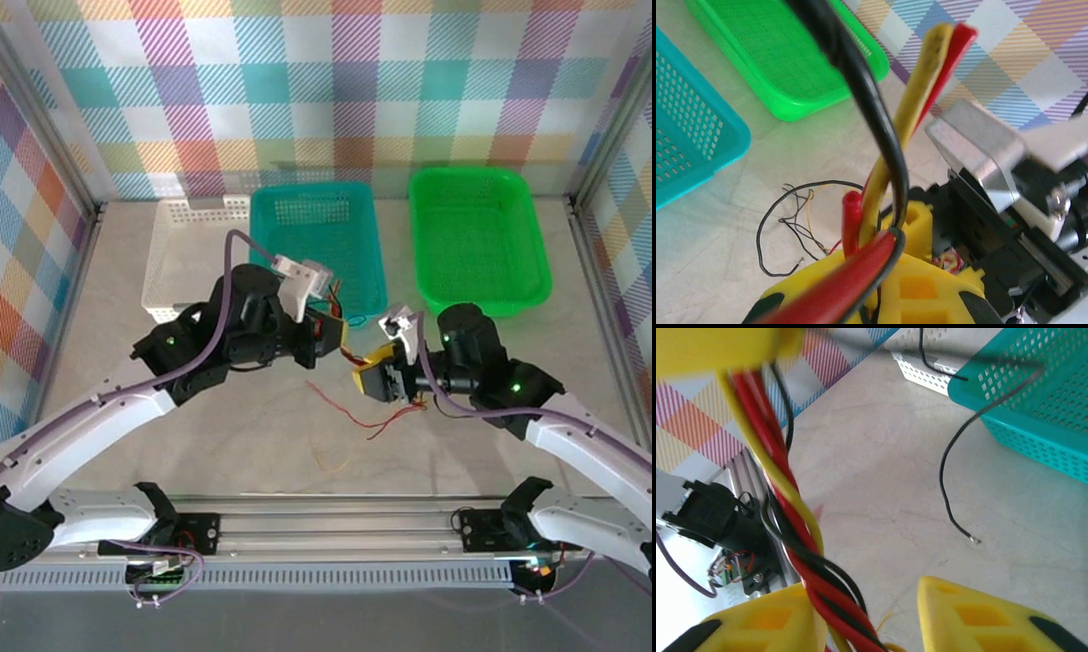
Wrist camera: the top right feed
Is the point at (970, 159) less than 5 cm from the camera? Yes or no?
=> no
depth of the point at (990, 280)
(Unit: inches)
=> 5.0 in
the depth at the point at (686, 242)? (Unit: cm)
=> 31.2 cm
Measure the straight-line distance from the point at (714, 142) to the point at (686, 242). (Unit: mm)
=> 124 mm
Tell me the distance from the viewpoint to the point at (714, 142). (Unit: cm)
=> 32.9 cm
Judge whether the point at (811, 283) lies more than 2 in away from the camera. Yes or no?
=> yes
